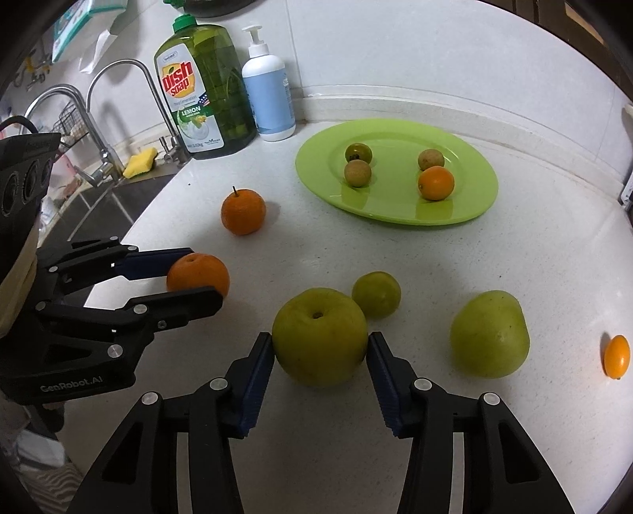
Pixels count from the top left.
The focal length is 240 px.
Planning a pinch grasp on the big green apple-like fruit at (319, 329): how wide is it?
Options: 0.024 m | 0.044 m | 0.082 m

0.044 m

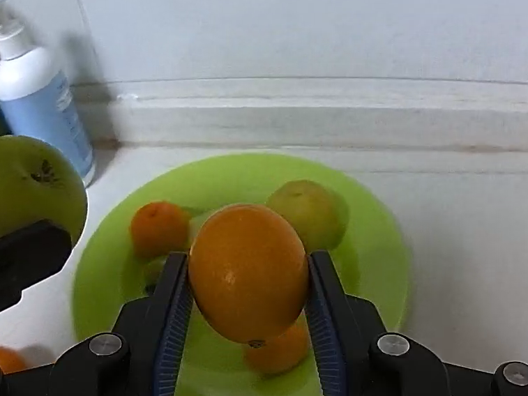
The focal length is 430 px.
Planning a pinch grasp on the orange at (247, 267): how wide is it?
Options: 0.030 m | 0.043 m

0.030 m

